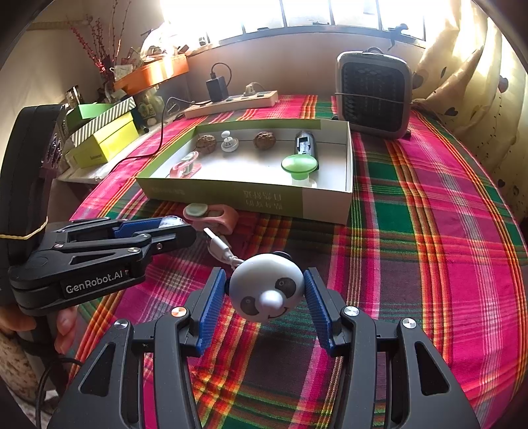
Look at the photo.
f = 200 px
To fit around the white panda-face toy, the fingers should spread 43 mm.
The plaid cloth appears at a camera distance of 126 mm.
